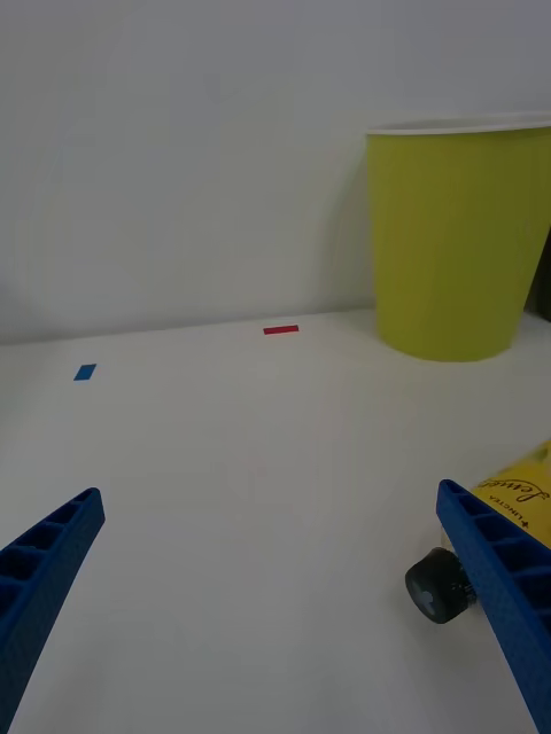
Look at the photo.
Give the depth of the spot at pixel (x=411, y=73) relative to the camera. [cm] Digits only. 50.0
Which one is deeper in the image, the spot at pixel (x=351, y=4) or the spot at pixel (x=522, y=443)? spot at pixel (x=351, y=4)
How far into the scene is the light green bin at pixel (x=460, y=240), counting from the camera (cm)? Digits only. 41.8
i need the depth for the spot at pixel (x=315, y=18)
[cm] Digits only. 46.8
